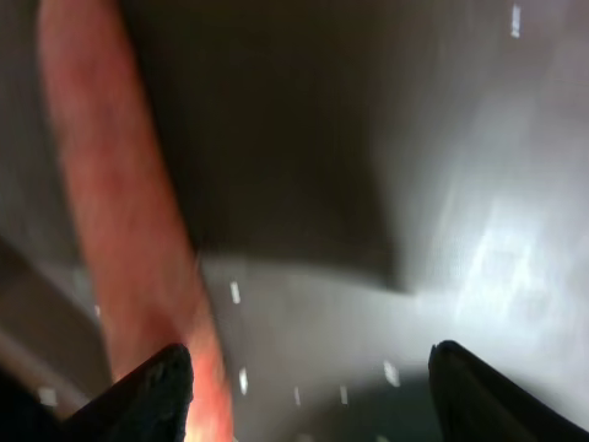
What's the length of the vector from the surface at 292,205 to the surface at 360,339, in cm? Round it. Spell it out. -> Five centimetres
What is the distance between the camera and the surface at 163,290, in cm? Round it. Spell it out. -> Ten centimetres
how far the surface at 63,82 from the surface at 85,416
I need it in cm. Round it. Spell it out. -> Seven centimetres
